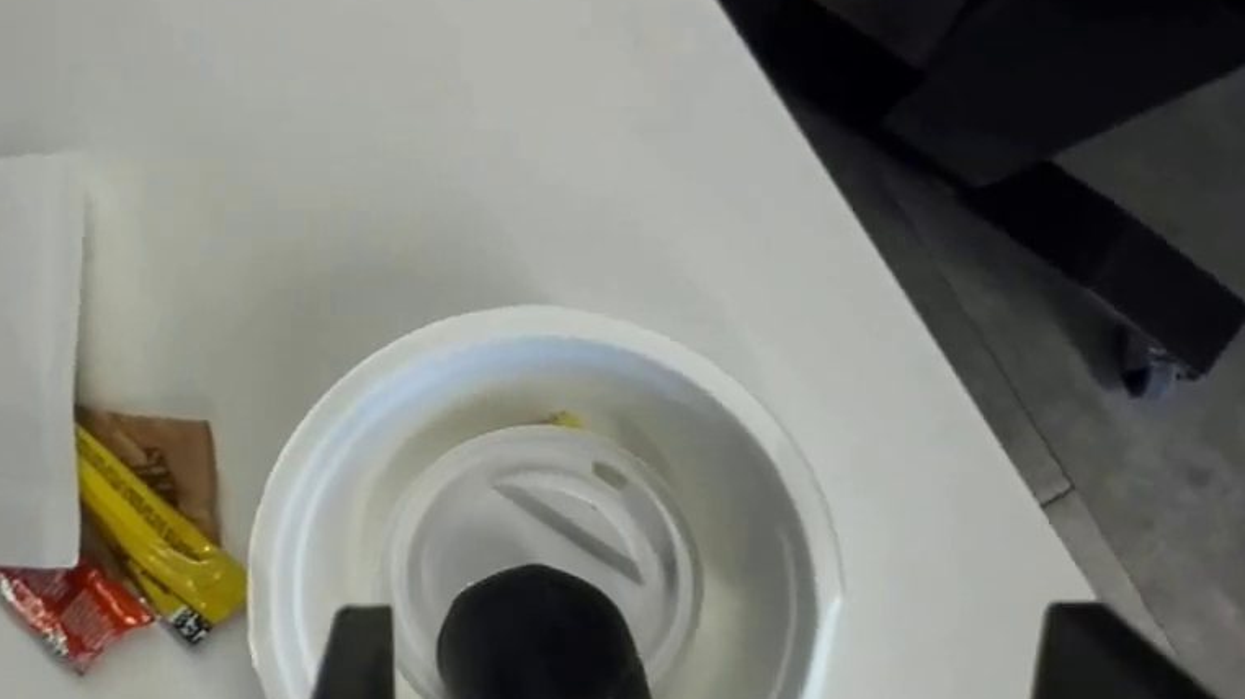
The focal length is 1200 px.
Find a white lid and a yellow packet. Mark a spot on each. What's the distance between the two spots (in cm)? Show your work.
White lid: pixel (533, 495), depth ≈ 34.9 cm
Yellow packet: pixel (178, 560), depth ≈ 35.5 cm
Offset in the image plane ≈ 10.6 cm
Depth offset = 35.5 − 34.9 = 0.6 cm
Straight-line distance = √(offset in the image plane² + depth offset²) = √(10.6² + 0.6²) = 10.6 cm
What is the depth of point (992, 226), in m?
1.106
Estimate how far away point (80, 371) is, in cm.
36.7
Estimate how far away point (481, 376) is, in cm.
32.2
